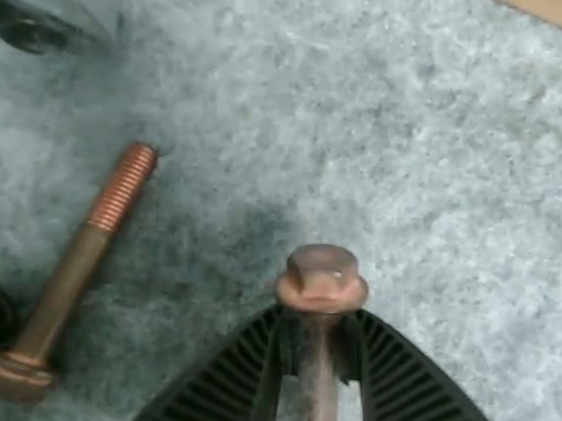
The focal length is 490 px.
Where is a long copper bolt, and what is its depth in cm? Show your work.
Position in the image: (22, 371)
Edges: (4, 397), (155, 164)
Apparent size = √((155 - 4)² + (397 - 164)²) = 278 px
Actual size ≈ 7.1 cm
Distance = focal length × actual size / apparent size = 490 × 7.1 / 278 = 12.5 cm
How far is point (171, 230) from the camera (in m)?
0.141
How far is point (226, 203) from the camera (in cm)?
14.4
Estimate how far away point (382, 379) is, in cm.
9.9
